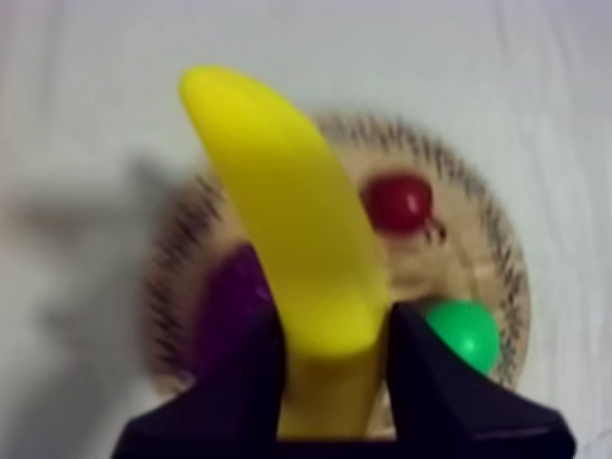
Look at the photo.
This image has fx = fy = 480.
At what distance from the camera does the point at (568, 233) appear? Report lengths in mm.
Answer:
approximately 427mm
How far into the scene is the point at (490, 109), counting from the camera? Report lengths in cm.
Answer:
approximately 42.5cm
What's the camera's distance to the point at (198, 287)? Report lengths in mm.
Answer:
approximately 354mm
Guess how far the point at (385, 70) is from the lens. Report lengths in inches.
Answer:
approximately 16.1in
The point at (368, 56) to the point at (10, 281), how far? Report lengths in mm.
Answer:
approximately 370mm
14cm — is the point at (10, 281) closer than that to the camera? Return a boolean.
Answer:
false
